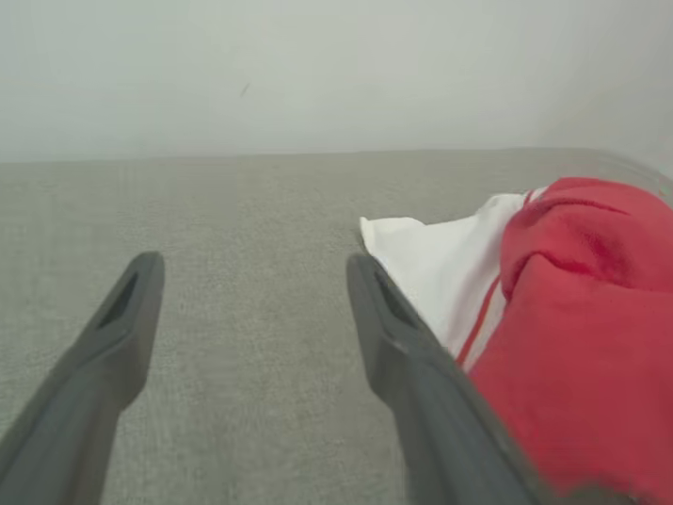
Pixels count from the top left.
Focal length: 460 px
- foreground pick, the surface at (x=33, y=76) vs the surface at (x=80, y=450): the surface at (x=80, y=450)
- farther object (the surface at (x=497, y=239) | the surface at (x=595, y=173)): the surface at (x=595, y=173)
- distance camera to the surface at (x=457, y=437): 7.3 cm
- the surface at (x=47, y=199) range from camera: 28.1 cm
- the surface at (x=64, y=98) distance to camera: 44.7 cm
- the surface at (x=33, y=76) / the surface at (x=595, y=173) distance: 60.5 cm
